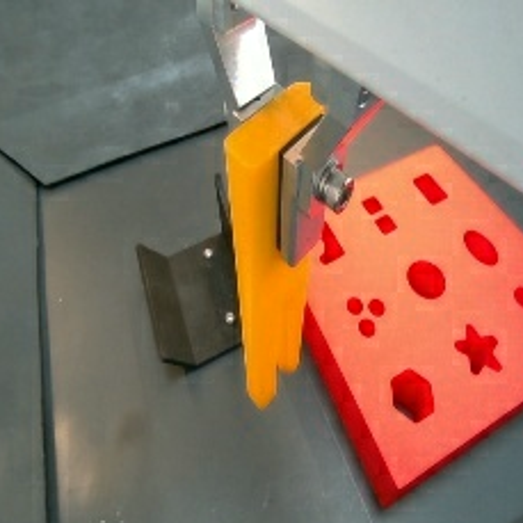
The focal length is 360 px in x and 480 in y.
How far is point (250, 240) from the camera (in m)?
0.140
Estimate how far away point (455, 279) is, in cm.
33.7
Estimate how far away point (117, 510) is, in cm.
30.5
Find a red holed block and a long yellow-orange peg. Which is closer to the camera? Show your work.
Red holed block: at (432, 320), depth: about 31.8 cm
Long yellow-orange peg: at (272, 293), depth: about 17.1 cm
Depths: 17.1 < 31.8
Answer: long yellow-orange peg
